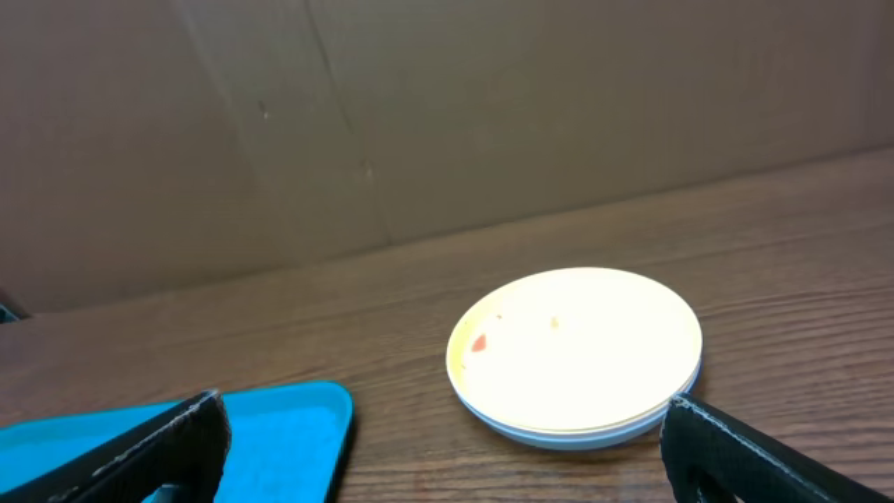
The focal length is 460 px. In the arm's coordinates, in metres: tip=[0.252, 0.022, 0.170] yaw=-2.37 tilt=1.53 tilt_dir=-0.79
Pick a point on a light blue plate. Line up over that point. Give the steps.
Light blue plate: pixel (289, 419)
Going straight down, the gripper lands: below the image
Gap right in the image ≈ -0.180 m
Gap up in the image ≈ 0.200 m
Image right, in the arm's axes = (cos(yaw), sin(yaw)) = (cos(-2.37), sin(-2.37)) = (-0.717, -0.697)
Image up, in the arm's axes = (-sin(yaw), cos(yaw)) = (0.697, -0.717)
Move = gap right * image right + gap up * image up = -0.180 * (-0.717, -0.697) + 0.200 * (0.697, -0.717) = (0.268, -0.018) m
Goal = tip + move = (0.252, 0.022) + (0.268, -0.018) = (0.520, 0.004) m
Distance to move = sqrt(0.268^2 + (-0.018)^2) = 0.269 m
Lined up already (within 0.02 m)? 0.269 >= 0.02, so no
